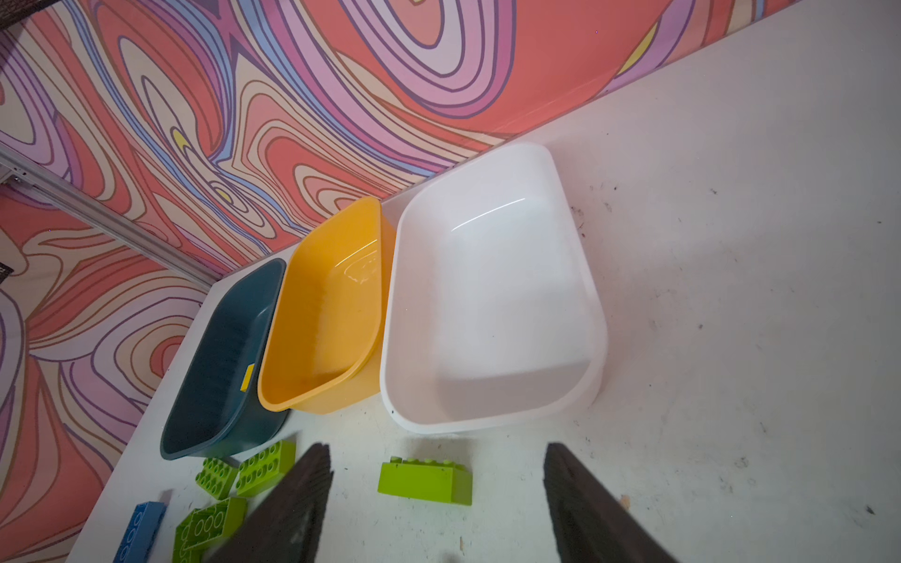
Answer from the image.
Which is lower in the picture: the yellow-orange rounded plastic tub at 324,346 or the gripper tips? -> the gripper tips
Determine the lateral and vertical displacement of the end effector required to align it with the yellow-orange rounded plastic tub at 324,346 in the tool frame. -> left by 135 millimetres, down by 166 millimetres
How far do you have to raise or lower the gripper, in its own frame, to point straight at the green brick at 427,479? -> down by 130 millimetres
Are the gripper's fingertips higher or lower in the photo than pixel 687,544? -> higher
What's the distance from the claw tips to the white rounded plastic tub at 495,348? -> 192 millimetres
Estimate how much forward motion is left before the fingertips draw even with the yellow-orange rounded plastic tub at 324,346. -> 266 millimetres
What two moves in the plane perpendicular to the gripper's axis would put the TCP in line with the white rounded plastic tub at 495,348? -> right by 58 millimetres, down by 87 millimetres
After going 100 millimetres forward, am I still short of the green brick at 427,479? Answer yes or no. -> no
